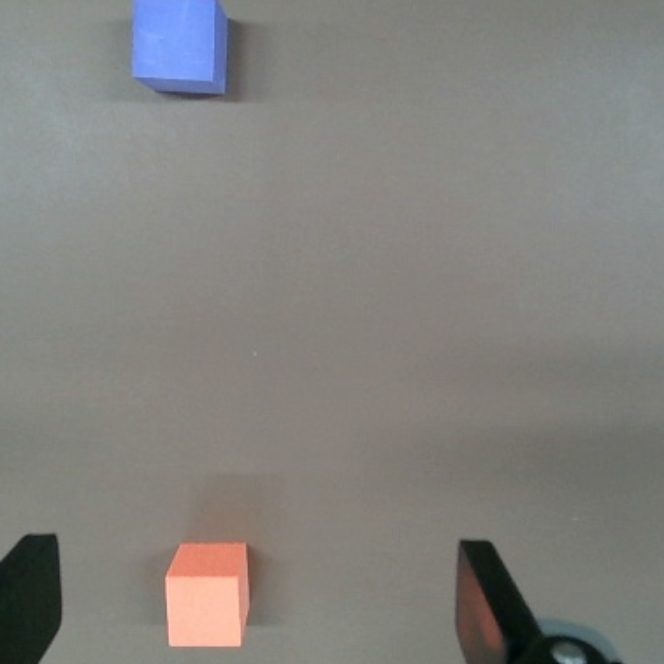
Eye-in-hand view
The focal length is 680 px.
**Question:** What gripper opening do I need for the orange block near x=206, y=580?
**Answer:** 2.7 inches

